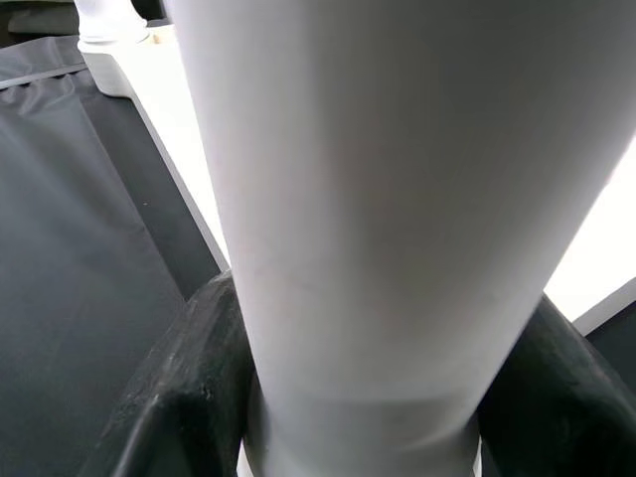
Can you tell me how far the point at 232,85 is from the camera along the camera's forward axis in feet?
0.145

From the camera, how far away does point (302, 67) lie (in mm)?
40

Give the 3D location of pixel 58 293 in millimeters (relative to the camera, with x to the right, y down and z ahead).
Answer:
(-121, 28, 186)

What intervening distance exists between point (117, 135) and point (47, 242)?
11.3 cm

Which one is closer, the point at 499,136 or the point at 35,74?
the point at 499,136

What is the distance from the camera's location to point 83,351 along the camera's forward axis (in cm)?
16.6

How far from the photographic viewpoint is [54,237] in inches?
8.31

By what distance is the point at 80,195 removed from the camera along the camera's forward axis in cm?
23.7

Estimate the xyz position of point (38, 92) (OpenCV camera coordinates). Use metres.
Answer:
(-0.231, -0.117, 0.331)

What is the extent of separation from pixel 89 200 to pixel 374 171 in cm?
23.6

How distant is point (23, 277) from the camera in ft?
0.626

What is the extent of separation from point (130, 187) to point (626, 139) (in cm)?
25.0

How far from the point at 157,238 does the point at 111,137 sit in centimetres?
12.1

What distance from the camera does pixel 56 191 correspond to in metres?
0.238

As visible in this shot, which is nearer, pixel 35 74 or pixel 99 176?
pixel 99 176

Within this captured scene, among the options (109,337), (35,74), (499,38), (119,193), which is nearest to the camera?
(499,38)

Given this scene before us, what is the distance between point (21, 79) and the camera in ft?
1.114

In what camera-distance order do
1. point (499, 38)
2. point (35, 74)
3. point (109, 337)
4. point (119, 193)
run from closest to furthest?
point (499, 38)
point (109, 337)
point (119, 193)
point (35, 74)

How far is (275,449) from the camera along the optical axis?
6.5 centimetres

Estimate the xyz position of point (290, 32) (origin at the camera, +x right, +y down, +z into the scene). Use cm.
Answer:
(-0.3, -2.0, 3.9)

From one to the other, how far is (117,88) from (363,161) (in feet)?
1.062

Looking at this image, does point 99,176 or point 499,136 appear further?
point 99,176
